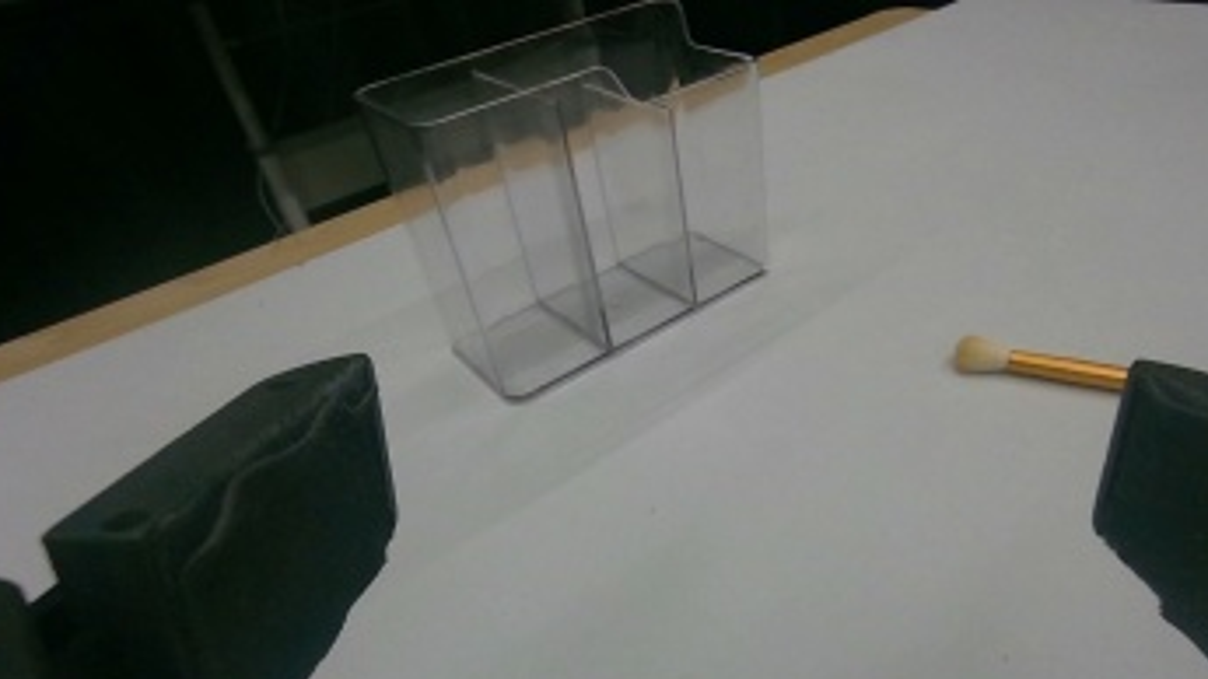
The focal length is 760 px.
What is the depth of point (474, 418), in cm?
27.0
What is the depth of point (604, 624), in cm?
19.5
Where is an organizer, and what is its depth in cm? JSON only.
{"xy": [565, 145], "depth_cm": 23.5}
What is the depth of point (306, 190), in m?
1.581
